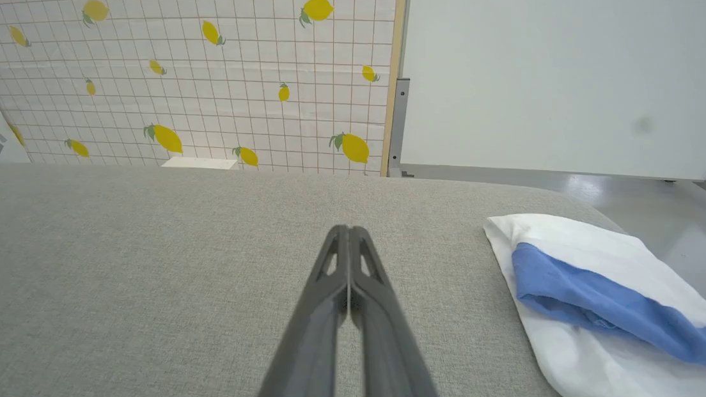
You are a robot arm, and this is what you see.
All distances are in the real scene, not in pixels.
direct distance point <220, 81>–point <563, 105>: 1.05 m
estimated depth of point <457, 147>: 1.11 m
point <520, 158> rearward offset from point <290, 259>: 0.83 m
point <195, 177> to point <64, 394> depth separation: 0.24 m
proximity winner point <220, 81> vs point <563, 105>: Point <220, 81>
direct distance point <457, 147>–point <290, 259>: 0.95 m
